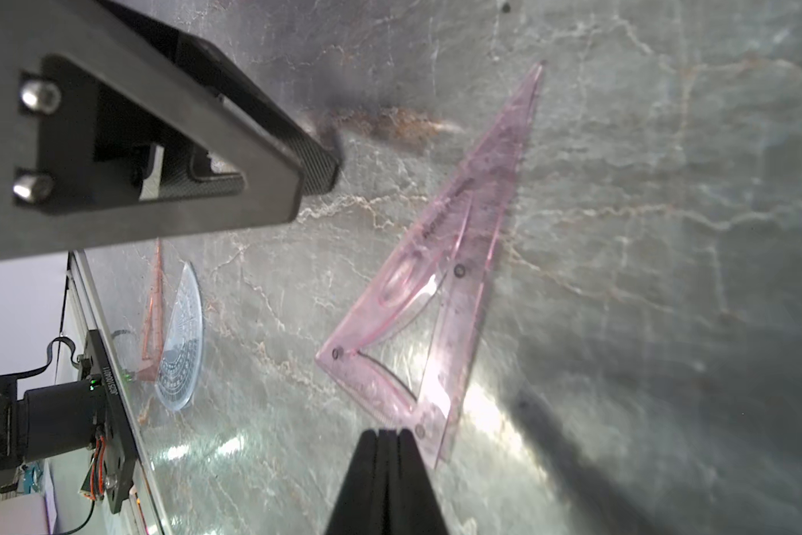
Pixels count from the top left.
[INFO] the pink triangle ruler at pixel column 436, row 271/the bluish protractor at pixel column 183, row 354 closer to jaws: pink triangle ruler
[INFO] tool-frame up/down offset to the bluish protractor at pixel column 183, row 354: down 10.3 cm
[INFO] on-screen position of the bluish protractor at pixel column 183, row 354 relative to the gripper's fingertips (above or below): above
